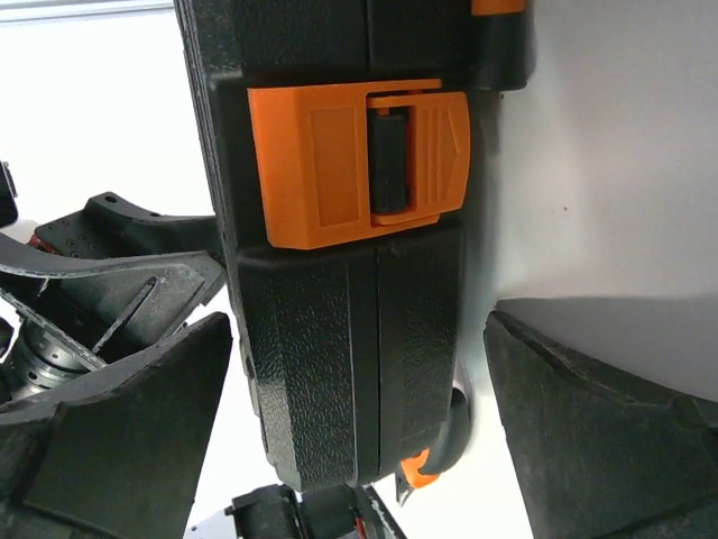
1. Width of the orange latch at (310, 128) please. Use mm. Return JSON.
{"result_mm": 36}
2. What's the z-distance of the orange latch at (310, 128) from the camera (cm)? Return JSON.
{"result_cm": 9.6}
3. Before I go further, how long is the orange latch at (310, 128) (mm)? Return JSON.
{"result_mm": 55}
